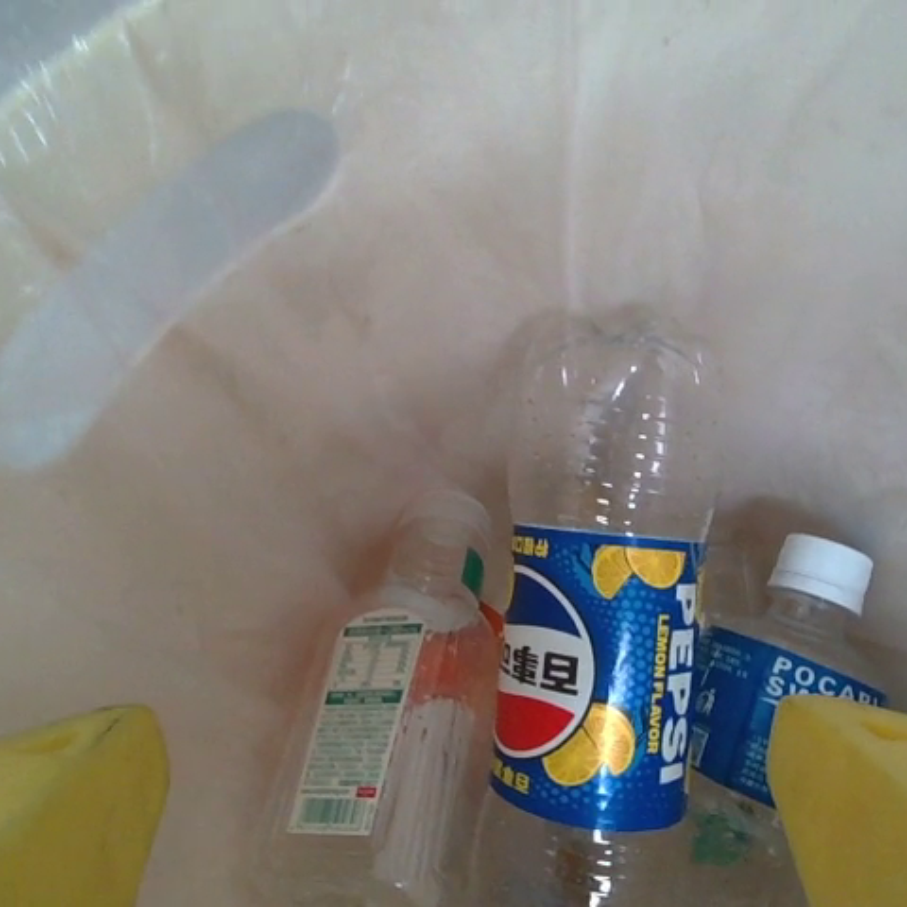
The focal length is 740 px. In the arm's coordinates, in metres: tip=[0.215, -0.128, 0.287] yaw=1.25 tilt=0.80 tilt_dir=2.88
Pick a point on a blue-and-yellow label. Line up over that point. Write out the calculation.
Blue-and-yellow label: at (594, 718)
Spot straight below the gripper: (489, 732)
Error right in the image ≈ 0.028 m
Error up in the image ≈ 0.002 m
Image right, in the arm's axes = (cos(yaw), sin(yaw)) = (cos(1.25), sin(1.25)) = (0.315, 0.949)
Image up, in the arm's axes = (-sin(yaw), cos(yaw)) = (-0.949, 0.315)
Move = error right * image right + error up * image up = 0.028 * (0.315, 0.949) + 0.002 * (-0.949, 0.315) = (0.007, 0.027) m
Target = tip + move = (0.215, -0.128) + (0.007, 0.027) = (0.222, -0.101) m
Length of the move = sqrt(0.007^2 + 0.027^2) = 0.028 m
Lined up before the move (within 0.02 m)? 0.028 >= 0.02, so no
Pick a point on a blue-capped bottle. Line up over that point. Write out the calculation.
Blue-capped bottle: at (615, 443)
Spot straight below the gripper: (489, 732)
Error right in the image ≈ 0.039 m
Error up in the image ≈ 0.077 m
Image right, in the arm's axes = (cos(yaw), sin(yaw)) = (cos(1.25), sin(1.25)) = (0.315, 0.949)
Image up, in the arm's axes = (-sin(yaw), cos(yaw)) = (-0.949, 0.315)
Move = error right * image right + error up * image up = 0.039 * (0.315, 0.949) + 0.077 * (-0.949, 0.315) = (-0.061, 0.061) m
Target = tip + move = (0.215, -0.128) + (-0.061, 0.061) = (0.154, -0.067) m
Length of the move = sqrt((-0.061)^2 + 0.061^2) = 0.086 m
Lined up before the move (within 0.02 m)? 0.086 >= 0.02, so no
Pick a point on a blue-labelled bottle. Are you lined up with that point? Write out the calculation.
Blue-labelled bottle: at (790, 650)
Spot straight below the gripper: (489, 732)
Error right in the image ≈ 0.093 m
Error up in the image ≈ 0.021 m
Image right, in the arm's axes = (cos(yaw), sin(yaw)) = (cos(1.25), sin(1.25)) = (0.315, 0.949)
Image up, in the arm's axes = (-sin(yaw), cos(yaw)) = (-0.949, 0.315)
Move = error right * image right + error up * image up = 0.093 * (0.315, 0.949) + 0.021 * (-0.949, 0.315) = (0.009, 0.095) m
Target = tip + move = (0.215, -0.128) + (0.009, 0.095) = (0.224, -0.033) m
Length of the move = sqrt(0.009^2 + 0.095^2) = 0.095 m
Lined up (within 0.02 m)? 0.095 >= 0.02, so no
